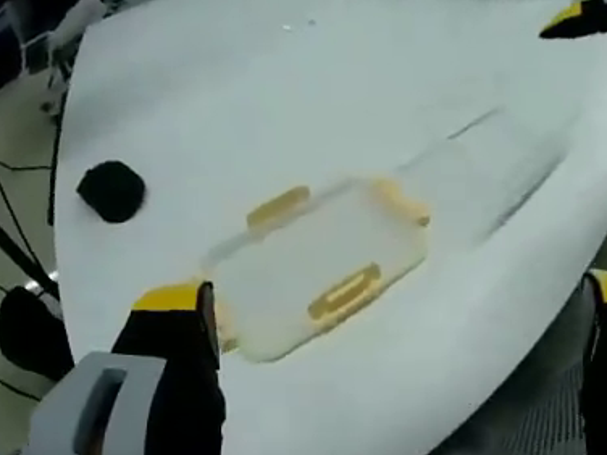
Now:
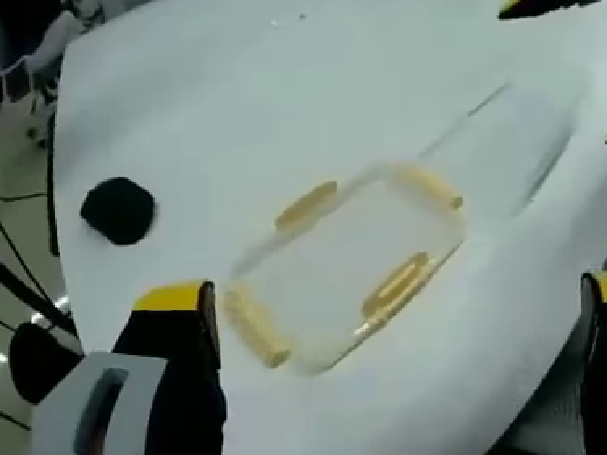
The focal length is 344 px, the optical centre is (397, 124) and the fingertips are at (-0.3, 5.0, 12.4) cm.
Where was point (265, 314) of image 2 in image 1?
[222, 303]
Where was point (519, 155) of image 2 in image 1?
[495, 180]
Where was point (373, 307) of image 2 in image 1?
[321, 310]
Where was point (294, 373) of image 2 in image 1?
[241, 360]
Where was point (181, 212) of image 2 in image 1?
[169, 198]
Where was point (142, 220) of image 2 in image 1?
[132, 202]
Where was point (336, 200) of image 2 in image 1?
[308, 206]
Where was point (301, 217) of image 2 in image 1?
[270, 217]
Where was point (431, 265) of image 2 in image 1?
[386, 279]
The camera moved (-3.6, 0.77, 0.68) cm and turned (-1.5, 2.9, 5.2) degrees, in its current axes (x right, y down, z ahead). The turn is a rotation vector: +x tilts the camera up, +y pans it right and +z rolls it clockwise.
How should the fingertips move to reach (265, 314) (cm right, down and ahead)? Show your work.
Same point in image 1: (222, 303)
Lens distortion: too large to triangulate
Estimated depth ≈ 20.8 cm
Right of the camera ≈ -9.6 cm
Down from the camera ≈ 13.8 cm
Offset = (right, down, depth) - fingertips = (-9.6, 13.8, 20.8) - (-0.3, 5.0, 12.4) = (-9.3, 8.8, 8.4) cm
Is that point where the fingertips would close? no
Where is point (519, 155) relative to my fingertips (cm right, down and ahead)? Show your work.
Same point in image 1: (495, 180)
Lens distortion: small
Without the rotation = (495, 180) rotated by (1.5, -2.9, -5.2) degrees = (480, 162)
Parallax in x = 480 - 519 = -39 px
Pixels from centre = 480 - 397 = 83 px
Depth = (focal length × move right - pixels from centre × move ahead) / parallax = (344 × (-3.6) - 83 × 0.68) / (-39) = (-1238.4 - 56.44) / (-39) = -1294.84 / (-39) = 33.2 cm
Right of the camera ≈ 12.3 cm
Down from the camera ≈ 3.2 cm
Offset = (right, down, depth) - fingertips = (12.3, 3.2, 33.2) - (-0.3, 5.0, 12.4) = (12.6, -1.8, 20.8) cm
Is that point where the fingertips would close? no
